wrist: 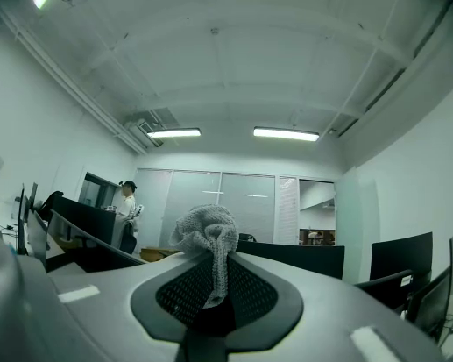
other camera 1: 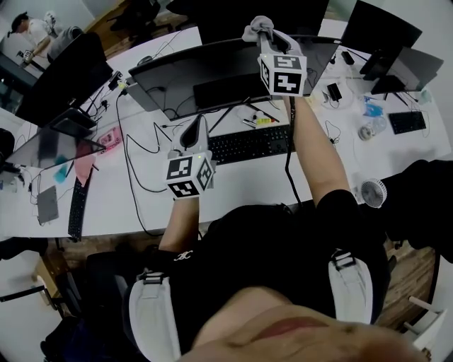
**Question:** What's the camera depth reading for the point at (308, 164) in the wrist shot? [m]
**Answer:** Approximately 2.73 metres.

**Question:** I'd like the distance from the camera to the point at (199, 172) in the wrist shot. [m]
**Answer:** The depth is 2.90 metres.

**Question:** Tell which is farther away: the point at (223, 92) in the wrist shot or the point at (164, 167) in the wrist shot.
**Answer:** The point at (164, 167) in the wrist shot.

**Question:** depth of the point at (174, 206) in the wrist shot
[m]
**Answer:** Roughly 2.69 metres from the viewpoint.

